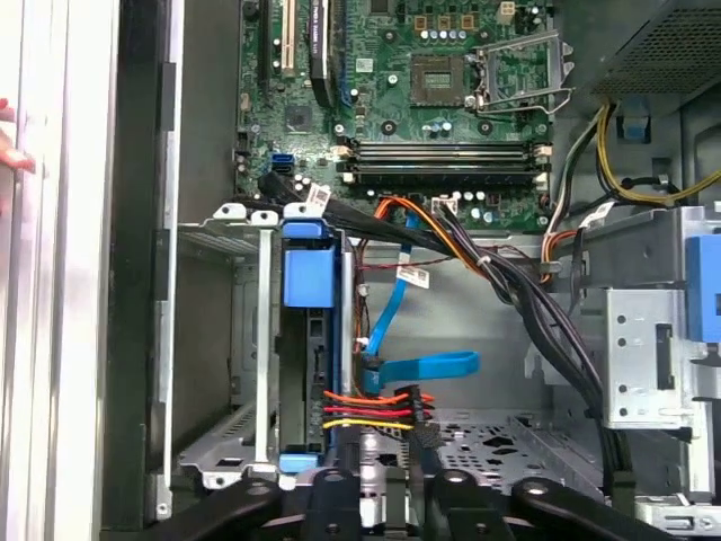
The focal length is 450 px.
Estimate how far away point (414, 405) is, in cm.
21.4
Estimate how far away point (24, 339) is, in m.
0.37
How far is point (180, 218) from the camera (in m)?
0.23
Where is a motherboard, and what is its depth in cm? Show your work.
Pixel: (426, 100)
Endpoints: (239, 102), (552, 116)
Size in pixels = √((552 - 239)² + (116 - 102)²) = 313 px
Actual size ≈ 24.7 cm
Distance from the camera = focal length × actual size / size in pixels = 450 × 24.7 / 313 = 35.5 cm
